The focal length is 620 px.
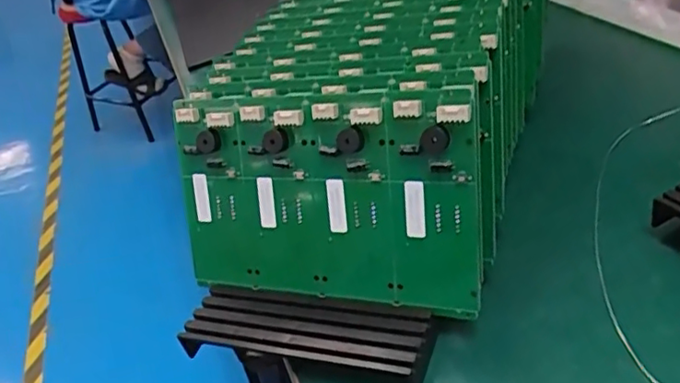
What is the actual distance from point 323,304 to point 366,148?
0.096 meters

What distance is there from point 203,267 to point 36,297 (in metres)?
1.480

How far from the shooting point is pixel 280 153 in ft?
1.135

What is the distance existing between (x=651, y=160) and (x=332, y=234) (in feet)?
0.746

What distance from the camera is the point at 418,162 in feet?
1.019

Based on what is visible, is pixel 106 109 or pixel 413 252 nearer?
pixel 413 252

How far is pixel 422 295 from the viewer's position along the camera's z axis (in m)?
0.331

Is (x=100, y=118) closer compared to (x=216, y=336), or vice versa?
(x=216, y=336)

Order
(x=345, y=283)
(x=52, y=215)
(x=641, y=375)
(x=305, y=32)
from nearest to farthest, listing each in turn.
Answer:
(x=641, y=375) → (x=345, y=283) → (x=305, y=32) → (x=52, y=215)

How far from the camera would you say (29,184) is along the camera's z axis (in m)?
2.466

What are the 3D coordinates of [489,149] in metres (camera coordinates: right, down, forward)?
(0.081, -0.023, 0.333)

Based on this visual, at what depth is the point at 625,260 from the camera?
0.347 m

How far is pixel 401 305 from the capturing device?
13.27 inches

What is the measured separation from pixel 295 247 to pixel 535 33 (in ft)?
0.843

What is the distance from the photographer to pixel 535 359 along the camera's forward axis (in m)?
0.319

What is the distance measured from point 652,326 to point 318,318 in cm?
17.3

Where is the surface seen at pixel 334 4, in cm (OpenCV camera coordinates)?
(-0.4, -13.5, 44.5)

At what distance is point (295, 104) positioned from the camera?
0.340m

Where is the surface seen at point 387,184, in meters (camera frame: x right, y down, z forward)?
(0.025, -0.004, 0.322)

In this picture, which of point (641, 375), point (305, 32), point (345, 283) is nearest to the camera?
point (641, 375)

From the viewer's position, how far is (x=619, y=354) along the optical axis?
0.986 feet

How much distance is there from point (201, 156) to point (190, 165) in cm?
1.2

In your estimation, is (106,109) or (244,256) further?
(106,109)
